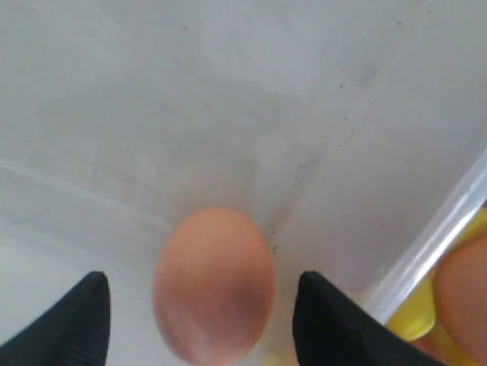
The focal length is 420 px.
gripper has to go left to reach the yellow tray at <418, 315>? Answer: No.
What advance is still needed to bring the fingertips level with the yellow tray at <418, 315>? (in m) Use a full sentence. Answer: Along the tool axis, the yellow tray at <418, 315> sits beyond the tool tip by 0.006 m.
